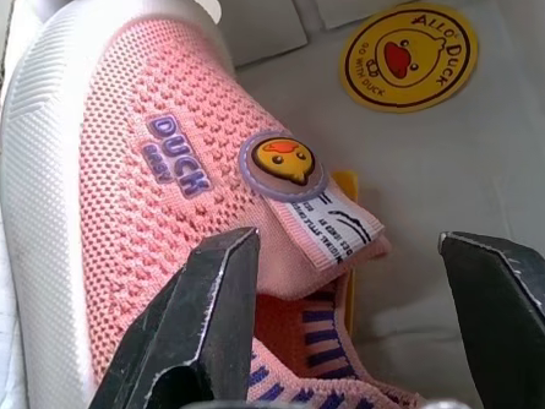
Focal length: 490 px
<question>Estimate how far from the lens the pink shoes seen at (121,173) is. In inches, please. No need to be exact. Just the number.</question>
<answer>5</answer>
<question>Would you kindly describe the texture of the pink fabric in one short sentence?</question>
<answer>The pink fabric has a knitted, mesh-like texture with many small holes.</answer>
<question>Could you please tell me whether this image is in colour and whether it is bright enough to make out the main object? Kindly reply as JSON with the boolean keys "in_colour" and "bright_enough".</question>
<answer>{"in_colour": true, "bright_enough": true}</answer>
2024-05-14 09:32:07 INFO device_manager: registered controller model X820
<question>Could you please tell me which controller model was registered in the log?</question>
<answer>The registered controller model is X820.</answer>
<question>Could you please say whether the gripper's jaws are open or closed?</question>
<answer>They are open.</answer>
